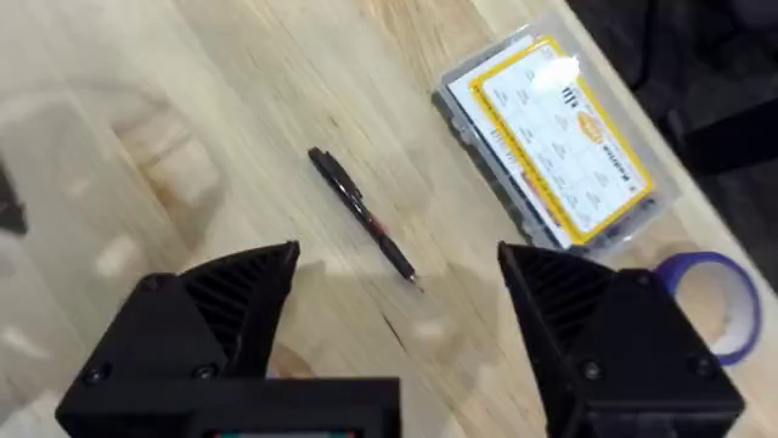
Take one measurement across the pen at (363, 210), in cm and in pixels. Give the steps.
Real size: about 13.3 cm
Edge pixels: (314, 148), (416, 279)
Apparent size = sqrt((416 - 314)^2 + (279 - 148)^2) = 166 px
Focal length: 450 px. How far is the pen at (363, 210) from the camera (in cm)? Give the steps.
Distance = focal length * real size / apparent size = 450 * 13.3 / 166 = 36.1 cm
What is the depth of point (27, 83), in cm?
33.1
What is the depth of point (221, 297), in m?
0.141
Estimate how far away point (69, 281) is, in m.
0.315
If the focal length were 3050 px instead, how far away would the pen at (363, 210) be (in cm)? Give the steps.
Distance = focal length * real size / apparent size = 3050 * 13.3 / 166 = 244.4 cm
